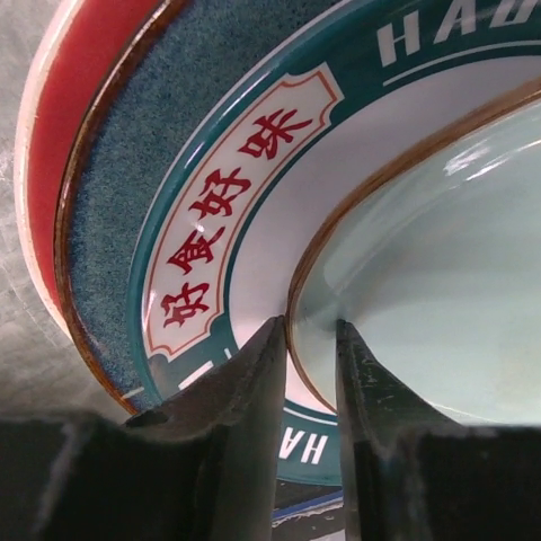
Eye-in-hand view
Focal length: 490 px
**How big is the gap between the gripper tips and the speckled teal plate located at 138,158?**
7.3 cm, roughly.

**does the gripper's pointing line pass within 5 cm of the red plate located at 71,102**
No.

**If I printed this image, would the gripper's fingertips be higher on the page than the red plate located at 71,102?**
No.

